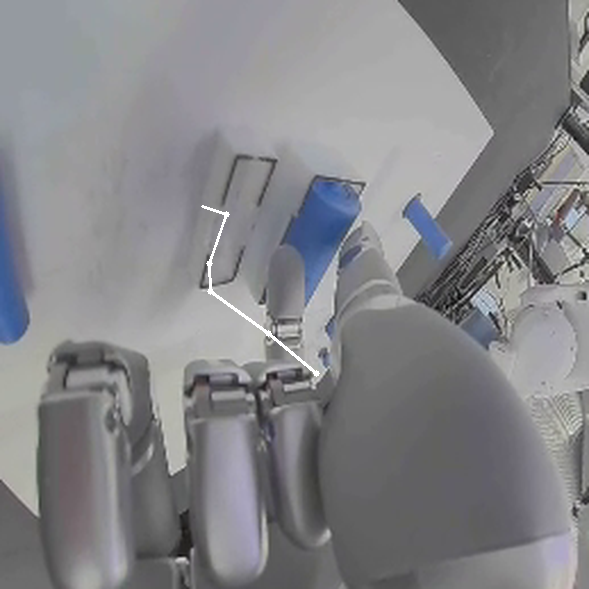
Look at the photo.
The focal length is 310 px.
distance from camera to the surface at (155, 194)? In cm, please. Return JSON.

{"answer_cm": 10.6}

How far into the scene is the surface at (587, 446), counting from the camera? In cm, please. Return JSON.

{"answer_cm": 172.2}

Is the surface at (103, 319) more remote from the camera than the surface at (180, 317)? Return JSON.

{"answer": false}

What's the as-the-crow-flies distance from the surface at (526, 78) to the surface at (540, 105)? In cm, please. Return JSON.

{"answer_cm": 12.0}

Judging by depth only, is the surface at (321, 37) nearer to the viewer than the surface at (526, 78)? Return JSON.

{"answer": true}

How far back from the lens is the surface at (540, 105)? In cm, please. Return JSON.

{"answer_cm": 29.3}

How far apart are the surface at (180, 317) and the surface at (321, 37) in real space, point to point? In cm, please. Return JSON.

{"answer_cm": 12.5}

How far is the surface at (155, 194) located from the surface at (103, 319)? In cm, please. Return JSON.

{"answer_cm": 5.3}

